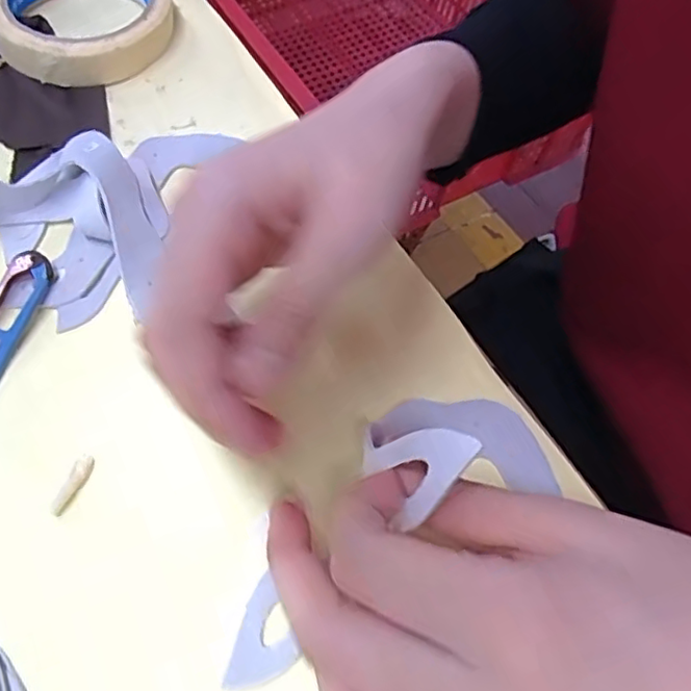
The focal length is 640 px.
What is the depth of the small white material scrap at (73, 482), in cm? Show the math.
Endpoints: (90, 456), (55, 517)
True size ≈ 2.5 cm
Size in the image = √((90 − 55)² + (517 − 456)²) = 70 px
Depth = focal length × true size ÷ size in the image = 640 × 2.5 ÷ 70 = 22.9 cm
